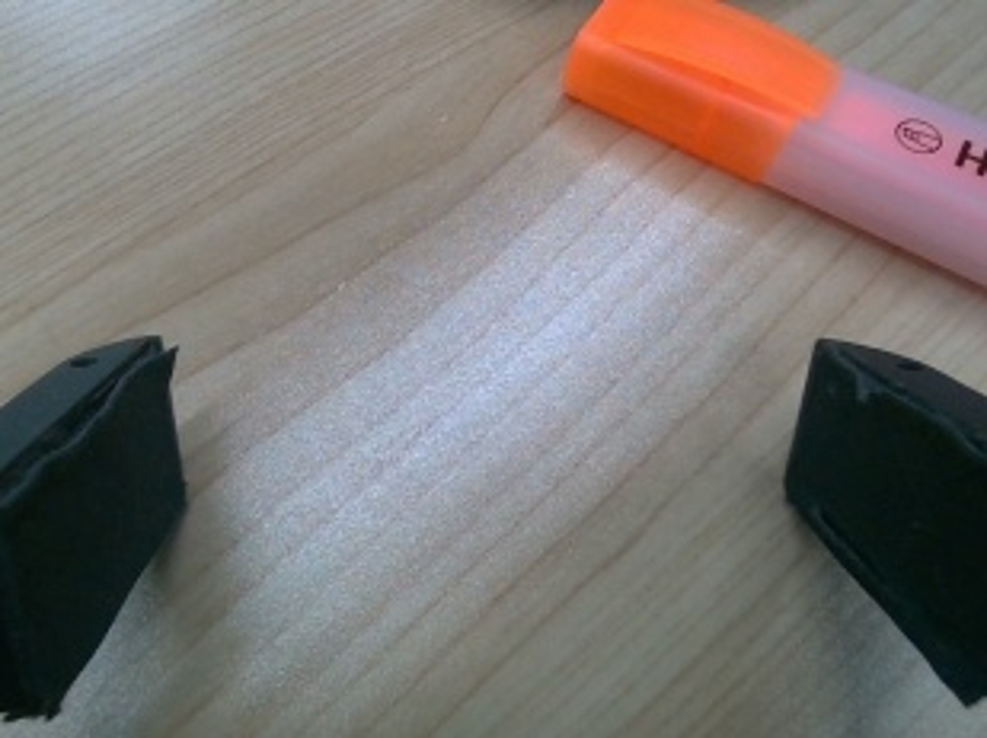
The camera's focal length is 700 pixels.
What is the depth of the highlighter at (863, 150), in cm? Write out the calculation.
Real span ≈ 2.3 cm
Edge pixels: (834, 216), (892, 88)
Span in the image = √((892 − 834)² + (216 − 88)²) = 141 px
Distance = focal length × real span ÷ span in the image = 700 × 2.3 ÷ 141 = 11.4 cm
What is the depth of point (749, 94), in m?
0.11
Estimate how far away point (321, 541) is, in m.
0.10
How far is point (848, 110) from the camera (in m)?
0.11
